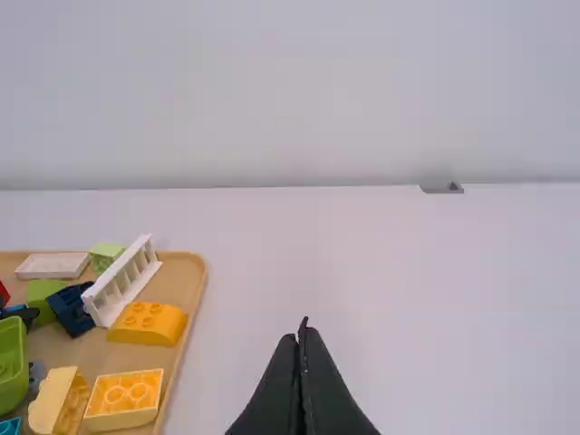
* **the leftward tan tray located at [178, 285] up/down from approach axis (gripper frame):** Down 0.15 m
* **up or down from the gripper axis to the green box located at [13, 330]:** Down
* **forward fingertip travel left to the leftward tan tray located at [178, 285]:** 0.24 m
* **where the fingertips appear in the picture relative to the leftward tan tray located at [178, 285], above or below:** Below
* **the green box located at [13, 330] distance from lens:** 0.27 m
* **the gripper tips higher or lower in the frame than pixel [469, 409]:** Higher
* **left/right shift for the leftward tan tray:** Left 0.13 m
